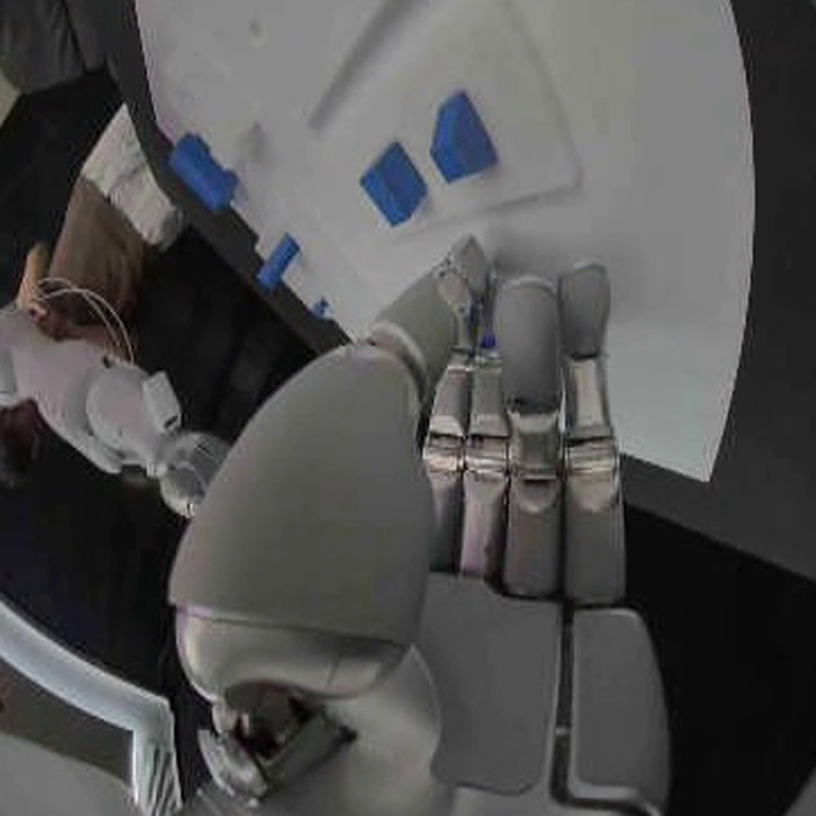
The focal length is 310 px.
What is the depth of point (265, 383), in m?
1.036
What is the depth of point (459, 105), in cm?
7.3
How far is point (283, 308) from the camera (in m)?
0.589
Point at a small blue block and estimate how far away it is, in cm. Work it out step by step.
Pixel: (394, 186)
Endpoints: (378, 161), (413, 211)
Size in the image = sqrt((413 - 378)^2 + (211 - 161)^2) = 61 px
Real size: about 2.0 cm
Depth = focal length * real size / size in the image = 310 * 2.0 / 61 = 10.2 cm
